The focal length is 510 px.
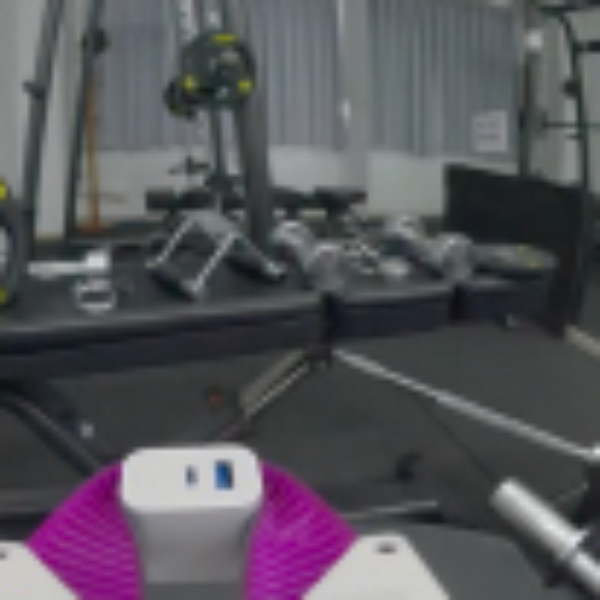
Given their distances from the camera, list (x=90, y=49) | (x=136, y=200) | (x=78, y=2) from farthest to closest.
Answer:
(x=136, y=200), (x=78, y=2), (x=90, y=49)

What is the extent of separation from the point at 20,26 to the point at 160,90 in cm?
131.4

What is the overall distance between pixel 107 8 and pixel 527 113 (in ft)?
12.408

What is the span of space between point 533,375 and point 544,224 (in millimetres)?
832

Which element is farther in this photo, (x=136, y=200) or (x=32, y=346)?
(x=136, y=200)

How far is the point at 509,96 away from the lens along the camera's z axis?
4.972 metres

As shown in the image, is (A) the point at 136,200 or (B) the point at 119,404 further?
(A) the point at 136,200

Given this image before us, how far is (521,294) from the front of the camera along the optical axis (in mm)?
878

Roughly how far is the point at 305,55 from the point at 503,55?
7.763 ft

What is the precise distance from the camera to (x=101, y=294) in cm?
69.0

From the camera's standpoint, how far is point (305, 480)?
127.9 cm

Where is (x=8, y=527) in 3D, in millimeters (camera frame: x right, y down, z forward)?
(-577, 493, 861)

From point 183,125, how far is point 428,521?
378.9cm

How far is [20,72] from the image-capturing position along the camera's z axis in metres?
3.065

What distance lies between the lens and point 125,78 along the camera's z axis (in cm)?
377.5

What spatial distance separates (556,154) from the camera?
4921mm

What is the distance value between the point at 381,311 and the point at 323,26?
415.2 centimetres

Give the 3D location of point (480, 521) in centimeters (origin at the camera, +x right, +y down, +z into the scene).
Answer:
(47.1, 54.1, 111.8)

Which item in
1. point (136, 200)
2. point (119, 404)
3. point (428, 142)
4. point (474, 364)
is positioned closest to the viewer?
point (119, 404)

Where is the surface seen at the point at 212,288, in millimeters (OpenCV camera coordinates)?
(-135, -18, 787)

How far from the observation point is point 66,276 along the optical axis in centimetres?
77.2

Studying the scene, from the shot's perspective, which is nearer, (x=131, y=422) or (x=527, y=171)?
(x=131, y=422)

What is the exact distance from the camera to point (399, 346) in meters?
2.162
